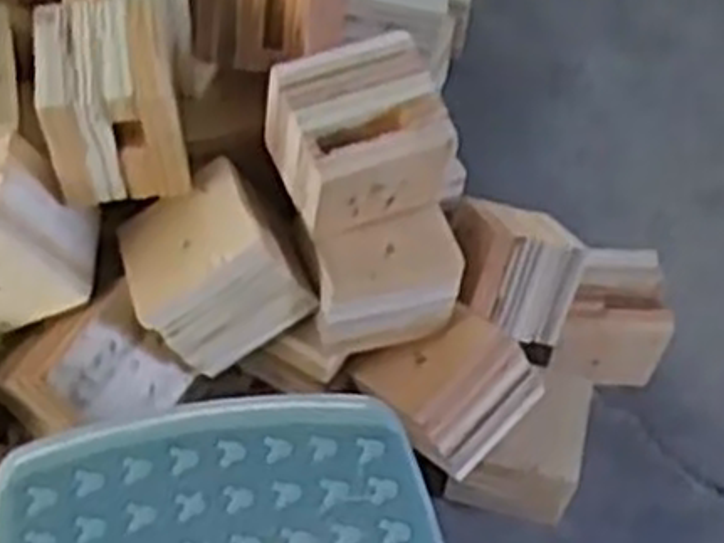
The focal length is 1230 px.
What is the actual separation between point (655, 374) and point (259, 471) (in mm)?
510

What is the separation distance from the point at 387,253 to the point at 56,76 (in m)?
0.240

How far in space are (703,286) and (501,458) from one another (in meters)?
0.326

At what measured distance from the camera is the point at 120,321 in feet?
2.682

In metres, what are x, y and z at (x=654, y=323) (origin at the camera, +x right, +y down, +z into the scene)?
(0.241, 0.043, 1.004)

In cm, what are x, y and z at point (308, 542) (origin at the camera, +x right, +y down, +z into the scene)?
(-2.7, 13.4, 61.1)

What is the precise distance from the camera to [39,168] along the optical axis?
82.5cm

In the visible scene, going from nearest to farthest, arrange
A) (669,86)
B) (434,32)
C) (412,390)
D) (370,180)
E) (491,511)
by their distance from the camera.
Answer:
1. (370,180)
2. (412,390)
3. (491,511)
4. (434,32)
5. (669,86)

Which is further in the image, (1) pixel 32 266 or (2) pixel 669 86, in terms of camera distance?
(2) pixel 669 86

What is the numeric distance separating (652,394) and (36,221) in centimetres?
53.9

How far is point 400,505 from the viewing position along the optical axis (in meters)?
0.626

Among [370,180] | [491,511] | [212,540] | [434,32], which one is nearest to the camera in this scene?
[212,540]

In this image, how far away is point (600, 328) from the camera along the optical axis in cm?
99.2

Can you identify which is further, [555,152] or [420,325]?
[555,152]

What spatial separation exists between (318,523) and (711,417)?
52.3 centimetres

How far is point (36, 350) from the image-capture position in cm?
81.7

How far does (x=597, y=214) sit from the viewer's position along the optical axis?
1.170 m

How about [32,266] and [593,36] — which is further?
[593,36]

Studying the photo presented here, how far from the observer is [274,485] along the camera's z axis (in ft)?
2.068

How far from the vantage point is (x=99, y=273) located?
83.4 cm

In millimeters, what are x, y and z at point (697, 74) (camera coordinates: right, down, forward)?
(361, -211, 1307)

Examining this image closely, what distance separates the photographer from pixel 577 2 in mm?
1360

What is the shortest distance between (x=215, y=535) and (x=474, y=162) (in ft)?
2.095
